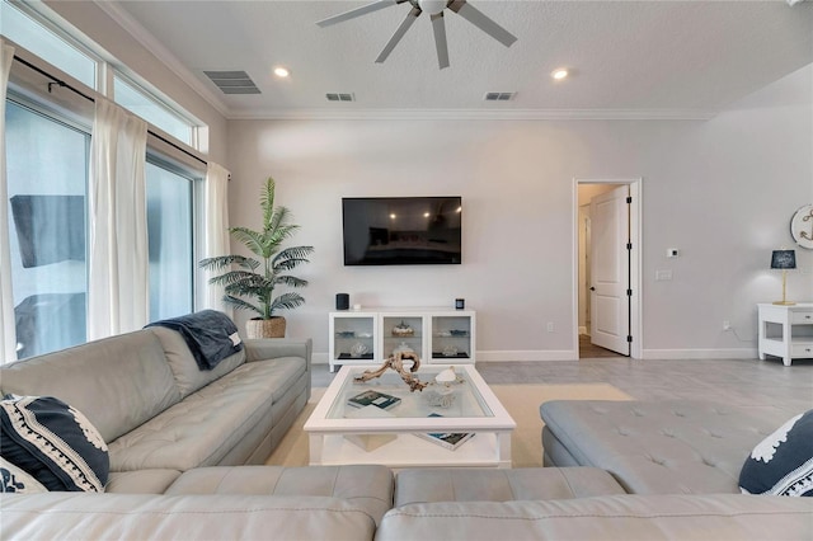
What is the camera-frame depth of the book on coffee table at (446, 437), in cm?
172.1
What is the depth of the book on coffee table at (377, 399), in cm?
193.8
